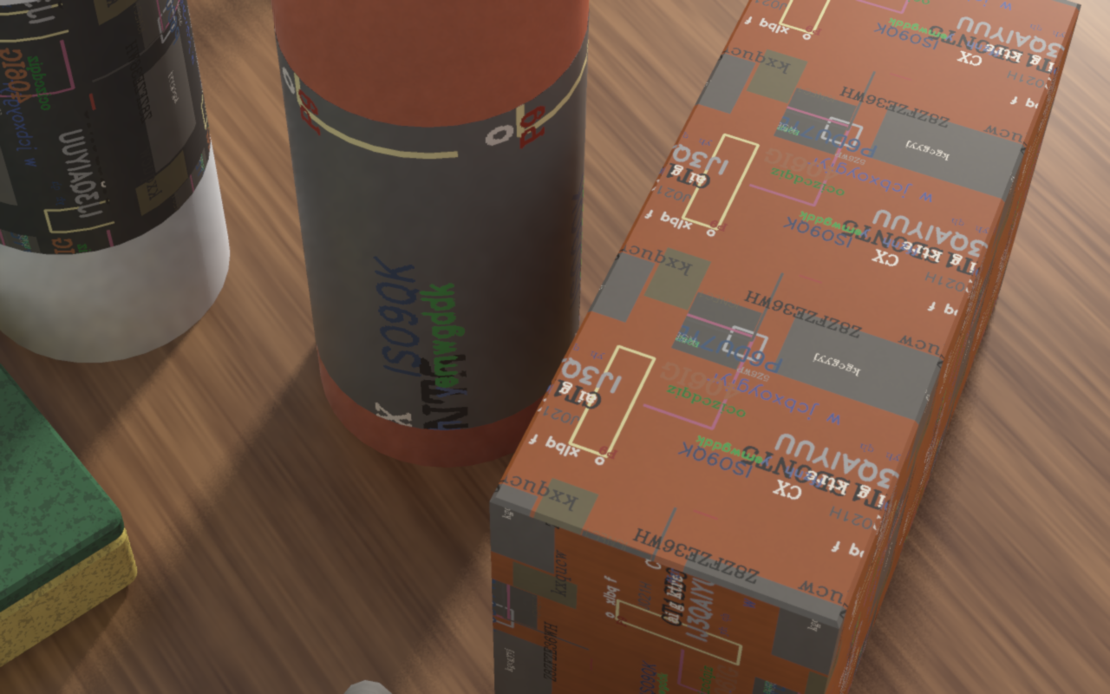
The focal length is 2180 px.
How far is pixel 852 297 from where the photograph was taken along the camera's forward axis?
0.396 metres

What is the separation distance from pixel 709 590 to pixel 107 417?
0.606ft

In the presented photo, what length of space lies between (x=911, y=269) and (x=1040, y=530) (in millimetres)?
105

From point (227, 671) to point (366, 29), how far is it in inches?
5.89

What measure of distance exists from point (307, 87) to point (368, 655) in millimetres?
127

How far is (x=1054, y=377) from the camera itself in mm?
504

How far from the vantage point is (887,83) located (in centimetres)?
42.7

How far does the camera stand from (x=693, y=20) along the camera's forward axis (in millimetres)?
571

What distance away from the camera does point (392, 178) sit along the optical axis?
409 mm

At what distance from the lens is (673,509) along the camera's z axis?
36.9 centimetres

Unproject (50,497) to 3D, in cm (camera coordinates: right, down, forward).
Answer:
(-10.5, 3.1, 45.2)

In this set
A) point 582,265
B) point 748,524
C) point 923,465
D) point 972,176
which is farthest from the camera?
point 582,265

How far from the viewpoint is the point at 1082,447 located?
0.492 metres

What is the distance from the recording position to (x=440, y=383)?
0.461 meters

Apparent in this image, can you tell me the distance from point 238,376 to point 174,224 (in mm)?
41

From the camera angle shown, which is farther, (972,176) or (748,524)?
(972,176)

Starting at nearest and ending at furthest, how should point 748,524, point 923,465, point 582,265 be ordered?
point 748,524 → point 923,465 → point 582,265

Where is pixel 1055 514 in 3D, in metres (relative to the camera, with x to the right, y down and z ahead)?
(0.111, 0.037, 0.482)

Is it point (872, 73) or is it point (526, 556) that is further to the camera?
point (872, 73)

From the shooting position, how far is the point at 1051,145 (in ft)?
1.793

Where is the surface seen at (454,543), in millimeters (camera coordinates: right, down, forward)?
(-22, 43, 476)

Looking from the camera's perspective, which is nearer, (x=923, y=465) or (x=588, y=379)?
(x=588, y=379)

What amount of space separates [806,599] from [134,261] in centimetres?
19.1
